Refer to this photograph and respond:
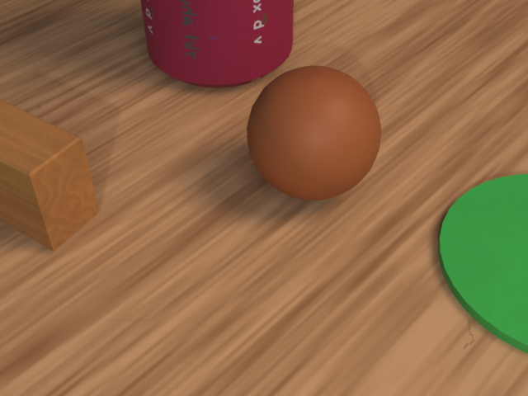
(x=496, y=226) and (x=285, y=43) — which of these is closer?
(x=496, y=226)

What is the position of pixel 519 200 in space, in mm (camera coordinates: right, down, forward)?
(106, 1, 295)

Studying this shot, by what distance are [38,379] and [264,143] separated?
0.117 meters

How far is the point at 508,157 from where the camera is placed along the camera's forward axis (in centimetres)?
32.1

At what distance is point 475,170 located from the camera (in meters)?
0.315

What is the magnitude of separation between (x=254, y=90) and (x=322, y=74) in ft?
0.298

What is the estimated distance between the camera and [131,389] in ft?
0.779

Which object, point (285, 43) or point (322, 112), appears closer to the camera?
point (322, 112)

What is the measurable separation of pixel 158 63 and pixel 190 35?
3.2 cm

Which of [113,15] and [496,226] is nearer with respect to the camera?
[496,226]

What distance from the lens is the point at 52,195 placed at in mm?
268

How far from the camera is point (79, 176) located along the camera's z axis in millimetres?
277

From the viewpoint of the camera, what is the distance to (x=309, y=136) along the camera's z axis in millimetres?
265

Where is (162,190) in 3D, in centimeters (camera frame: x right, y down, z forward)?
(-4.4, -0.3, 30.7)

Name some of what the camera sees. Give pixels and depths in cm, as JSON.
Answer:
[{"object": "ball", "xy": [313, 133], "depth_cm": 26.4}]

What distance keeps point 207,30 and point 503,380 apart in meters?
0.199

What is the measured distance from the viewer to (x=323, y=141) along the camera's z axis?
0.868 feet

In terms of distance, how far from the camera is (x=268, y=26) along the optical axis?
343 millimetres
